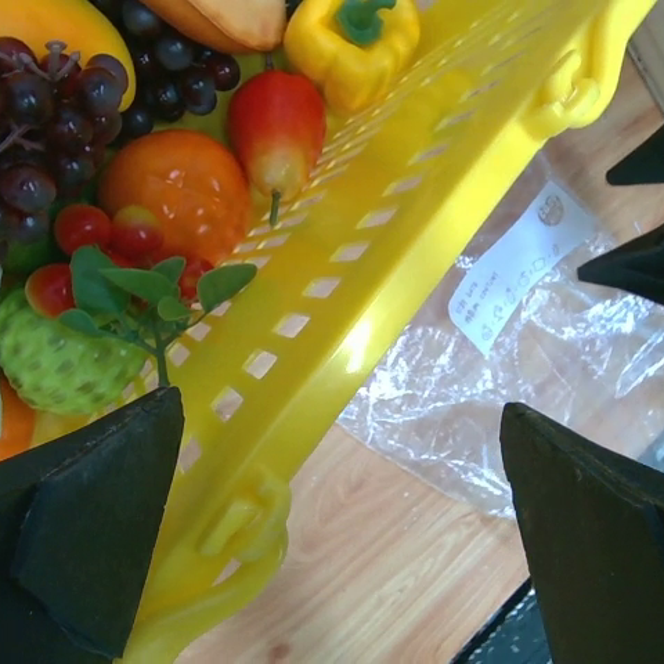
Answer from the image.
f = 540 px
Q: How far is the yellow pepper near (353, 47) from the end of the gripper fingers?
A. 2 cm B. 11 cm C. 24 cm D. 5 cm
A: C
